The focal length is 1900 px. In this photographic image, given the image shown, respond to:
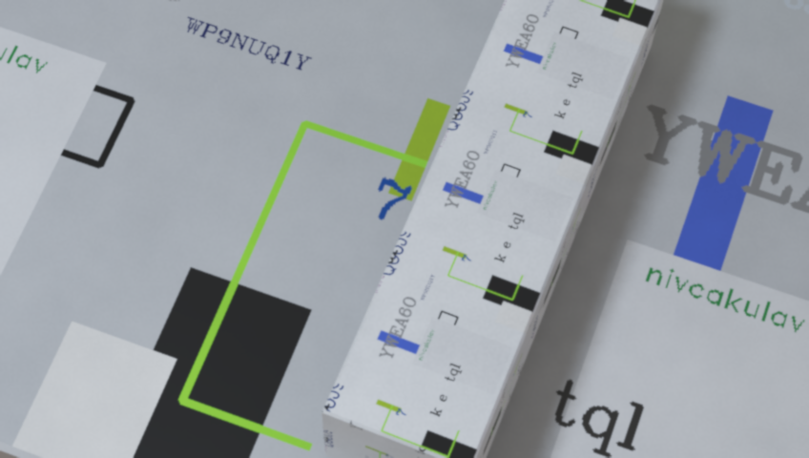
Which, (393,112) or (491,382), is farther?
(393,112)

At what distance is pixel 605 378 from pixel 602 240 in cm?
4.6

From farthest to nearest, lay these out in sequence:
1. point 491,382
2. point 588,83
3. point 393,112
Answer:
1. point 393,112
2. point 588,83
3. point 491,382

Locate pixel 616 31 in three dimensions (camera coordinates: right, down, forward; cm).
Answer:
(6.5, -6.1, 58.3)

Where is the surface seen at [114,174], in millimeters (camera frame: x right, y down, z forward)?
(-92, -18, 607)

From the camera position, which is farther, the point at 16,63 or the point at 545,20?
the point at 16,63

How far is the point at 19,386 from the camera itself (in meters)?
0.577

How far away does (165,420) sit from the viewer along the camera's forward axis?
573mm

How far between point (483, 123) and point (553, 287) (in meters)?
0.058

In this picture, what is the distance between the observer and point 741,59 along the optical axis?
0.627m

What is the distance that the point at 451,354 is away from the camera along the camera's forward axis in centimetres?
53.9

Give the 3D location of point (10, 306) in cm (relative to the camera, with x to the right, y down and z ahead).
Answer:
(-12.2, 2.4, 58.7)

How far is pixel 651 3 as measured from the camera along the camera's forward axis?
58.7cm

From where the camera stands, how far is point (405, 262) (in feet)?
1.805

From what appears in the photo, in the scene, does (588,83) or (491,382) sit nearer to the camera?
(491,382)

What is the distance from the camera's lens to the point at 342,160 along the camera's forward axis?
609 millimetres

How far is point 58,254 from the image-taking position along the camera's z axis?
595 mm

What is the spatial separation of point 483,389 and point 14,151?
0.179 meters

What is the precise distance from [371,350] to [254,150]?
3.98 inches

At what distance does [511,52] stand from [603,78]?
2.9 centimetres

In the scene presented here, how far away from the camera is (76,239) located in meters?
0.597

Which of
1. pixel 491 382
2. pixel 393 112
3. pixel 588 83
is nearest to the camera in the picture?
pixel 491 382

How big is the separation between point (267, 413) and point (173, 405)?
0.029 meters
